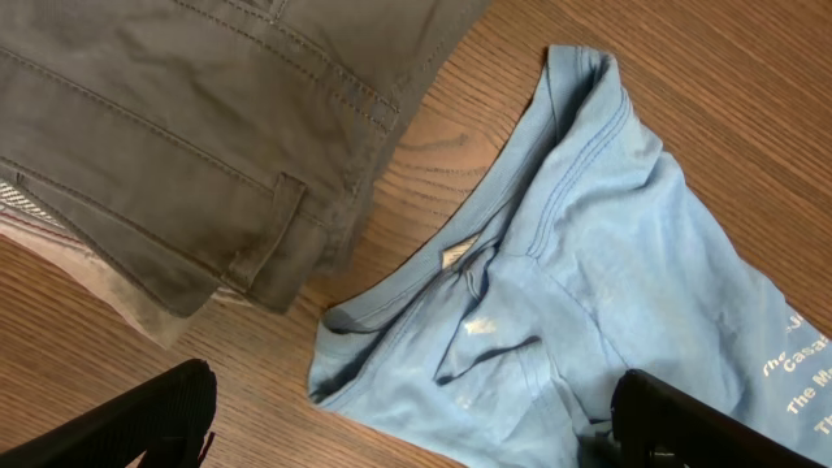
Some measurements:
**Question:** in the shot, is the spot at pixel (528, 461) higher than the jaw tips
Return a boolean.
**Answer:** False

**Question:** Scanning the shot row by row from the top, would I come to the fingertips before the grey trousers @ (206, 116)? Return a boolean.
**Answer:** False

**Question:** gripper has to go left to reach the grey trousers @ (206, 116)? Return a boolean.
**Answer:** True

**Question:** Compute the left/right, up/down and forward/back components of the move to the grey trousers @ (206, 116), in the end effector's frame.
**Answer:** Left: 7.7 cm, then up: 4.3 cm, then forward: 8.7 cm

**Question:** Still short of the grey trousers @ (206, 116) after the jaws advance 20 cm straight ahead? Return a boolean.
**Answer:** False

